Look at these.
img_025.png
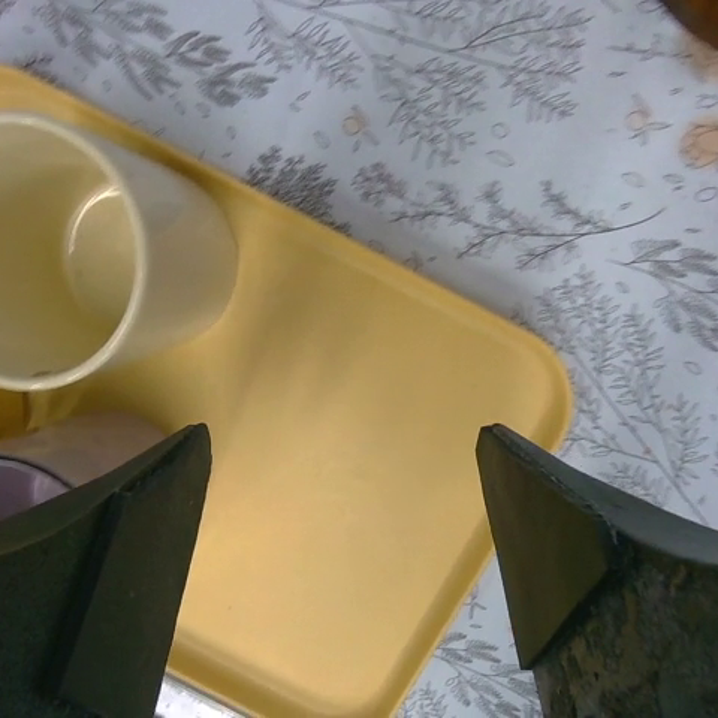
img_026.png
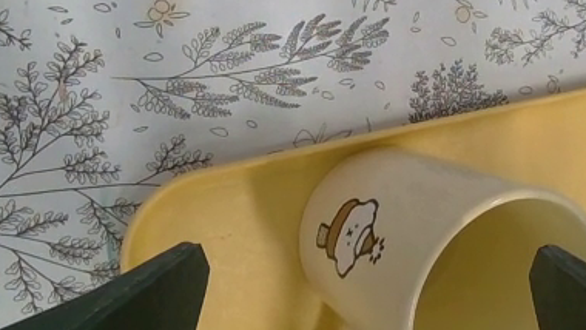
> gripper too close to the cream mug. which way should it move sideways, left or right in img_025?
Right.
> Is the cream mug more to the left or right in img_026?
Right.
